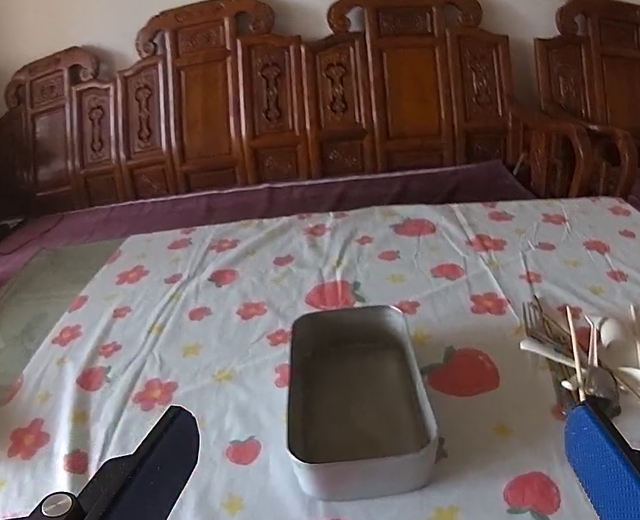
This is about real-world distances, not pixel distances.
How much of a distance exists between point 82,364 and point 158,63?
1279 millimetres

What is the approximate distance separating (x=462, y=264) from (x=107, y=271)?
2.093 feet

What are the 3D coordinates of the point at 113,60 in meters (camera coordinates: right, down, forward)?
(-0.824, -0.768, 1.511)

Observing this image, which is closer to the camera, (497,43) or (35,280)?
(35,280)

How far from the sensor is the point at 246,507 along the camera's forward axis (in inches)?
13.59

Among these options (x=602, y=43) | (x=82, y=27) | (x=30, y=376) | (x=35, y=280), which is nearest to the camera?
(x=30, y=376)

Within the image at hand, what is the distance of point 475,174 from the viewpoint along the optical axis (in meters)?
1.34

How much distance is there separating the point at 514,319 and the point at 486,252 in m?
0.18

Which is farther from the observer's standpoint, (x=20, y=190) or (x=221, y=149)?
(x=20, y=190)

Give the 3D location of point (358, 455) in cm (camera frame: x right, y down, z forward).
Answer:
(3.1, 17.7, 38.3)

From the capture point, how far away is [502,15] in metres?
1.34

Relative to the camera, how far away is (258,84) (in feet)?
4.80

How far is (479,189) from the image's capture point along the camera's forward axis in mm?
1238

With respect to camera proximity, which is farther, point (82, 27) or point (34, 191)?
point (34, 191)

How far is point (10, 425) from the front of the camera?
17.75 inches

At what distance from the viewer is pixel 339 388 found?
0.46 meters

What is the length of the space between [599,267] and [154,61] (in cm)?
154.5

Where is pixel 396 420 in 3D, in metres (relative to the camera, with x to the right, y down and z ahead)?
(0.071, 0.155, 0.412)

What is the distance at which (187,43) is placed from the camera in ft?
4.73

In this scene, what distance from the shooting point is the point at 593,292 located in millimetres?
552

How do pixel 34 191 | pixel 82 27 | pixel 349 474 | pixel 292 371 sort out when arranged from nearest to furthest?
pixel 349 474, pixel 292 371, pixel 82 27, pixel 34 191

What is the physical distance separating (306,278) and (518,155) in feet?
3.29

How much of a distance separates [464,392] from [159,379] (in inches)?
13.83
